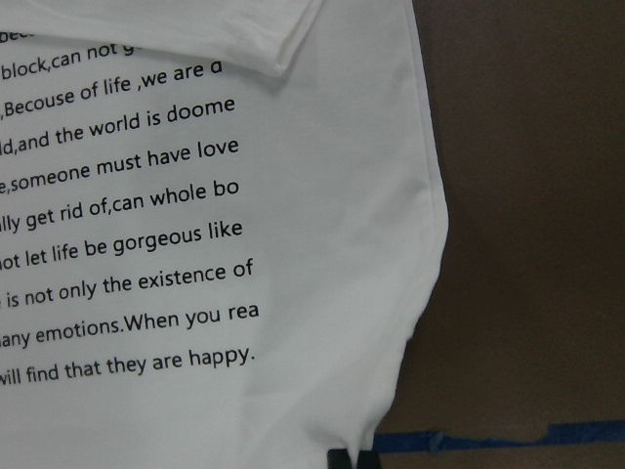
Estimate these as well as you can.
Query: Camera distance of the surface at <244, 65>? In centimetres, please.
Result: 24 cm
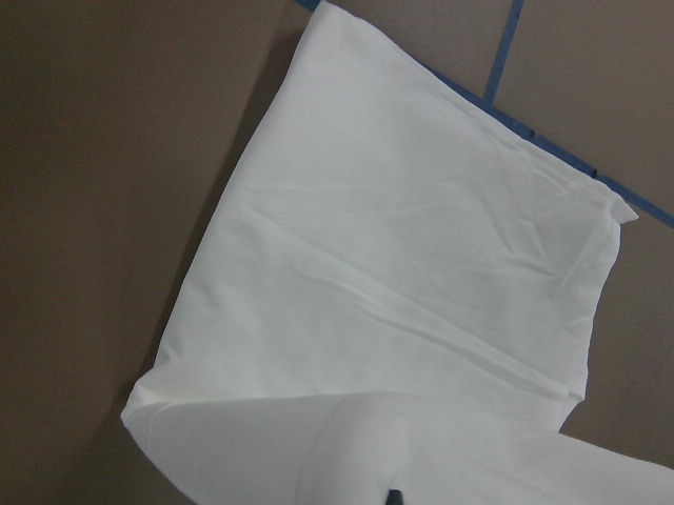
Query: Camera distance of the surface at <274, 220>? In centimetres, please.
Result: 31 cm
